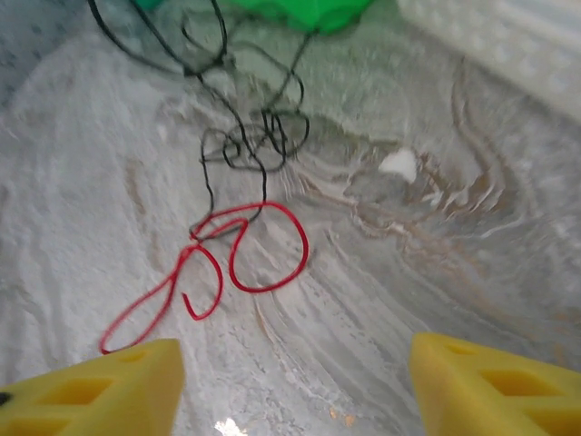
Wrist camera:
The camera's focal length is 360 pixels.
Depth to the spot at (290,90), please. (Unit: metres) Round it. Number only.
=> 0.25
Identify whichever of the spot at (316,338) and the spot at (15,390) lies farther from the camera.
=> spot at (316,338)
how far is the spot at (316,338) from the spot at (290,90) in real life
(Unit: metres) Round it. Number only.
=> 0.17
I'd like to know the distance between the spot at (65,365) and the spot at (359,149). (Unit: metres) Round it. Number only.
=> 0.24
